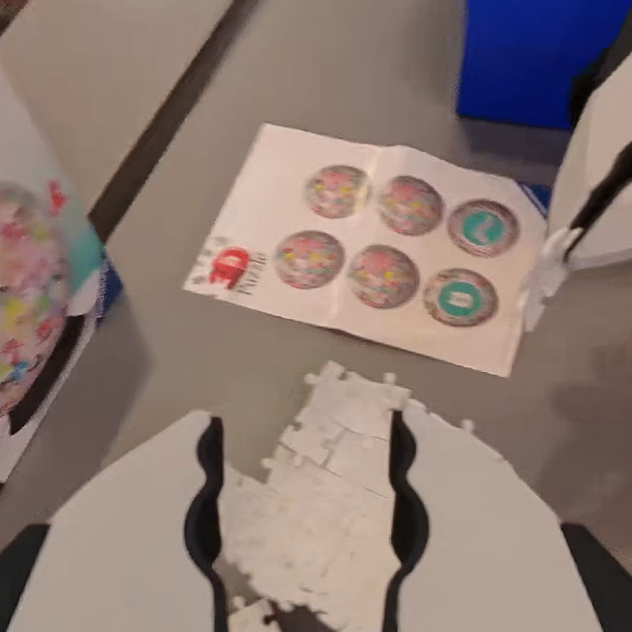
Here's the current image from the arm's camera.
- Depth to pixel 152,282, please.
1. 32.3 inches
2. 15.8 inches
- 2
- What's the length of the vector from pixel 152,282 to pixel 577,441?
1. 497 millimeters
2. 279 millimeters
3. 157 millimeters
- 2
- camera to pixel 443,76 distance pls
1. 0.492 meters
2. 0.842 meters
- 1
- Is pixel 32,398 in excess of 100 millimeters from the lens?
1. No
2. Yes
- 2
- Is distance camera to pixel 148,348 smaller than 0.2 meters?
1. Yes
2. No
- 2
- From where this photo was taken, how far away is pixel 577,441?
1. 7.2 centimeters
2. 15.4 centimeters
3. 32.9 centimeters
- 3
